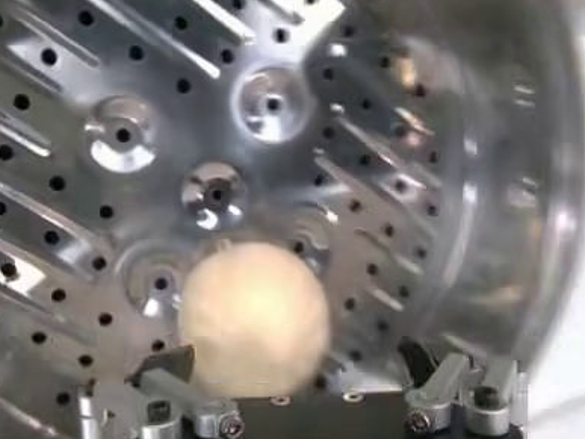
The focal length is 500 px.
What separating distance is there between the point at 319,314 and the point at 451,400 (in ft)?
0.300

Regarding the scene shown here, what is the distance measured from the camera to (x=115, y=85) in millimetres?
220

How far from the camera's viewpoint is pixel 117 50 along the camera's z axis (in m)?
0.217

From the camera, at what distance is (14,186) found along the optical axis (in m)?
0.214

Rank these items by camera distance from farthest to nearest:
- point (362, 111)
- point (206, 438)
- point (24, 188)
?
point (362, 111) > point (24, 188) > point (206, 438)

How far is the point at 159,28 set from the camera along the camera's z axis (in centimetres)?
22.1

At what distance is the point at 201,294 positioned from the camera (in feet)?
0.716

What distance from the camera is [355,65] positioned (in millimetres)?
249

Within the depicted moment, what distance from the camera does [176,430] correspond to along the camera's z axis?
0.139 m

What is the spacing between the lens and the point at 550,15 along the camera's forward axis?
19.2cm

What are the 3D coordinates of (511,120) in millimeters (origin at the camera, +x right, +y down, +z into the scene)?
(97, -44, 226)

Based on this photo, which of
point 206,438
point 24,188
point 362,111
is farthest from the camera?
point 362,111

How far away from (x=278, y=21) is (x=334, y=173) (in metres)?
0.077

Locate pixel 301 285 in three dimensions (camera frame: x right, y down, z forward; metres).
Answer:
(0.004, 0.030, 0.226)

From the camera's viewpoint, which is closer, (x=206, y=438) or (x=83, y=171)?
(x=206, y=438)

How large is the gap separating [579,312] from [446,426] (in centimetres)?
45.2

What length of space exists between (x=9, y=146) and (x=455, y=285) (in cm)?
22.1

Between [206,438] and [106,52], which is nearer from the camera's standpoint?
[206,438]

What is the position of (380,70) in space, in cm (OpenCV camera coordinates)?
(4.3, -7.4, 25.2)

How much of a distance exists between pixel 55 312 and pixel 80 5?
137 mm

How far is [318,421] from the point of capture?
149 mm

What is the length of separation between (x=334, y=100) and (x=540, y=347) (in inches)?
5.83

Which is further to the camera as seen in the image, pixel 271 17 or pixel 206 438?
pixel 271 17
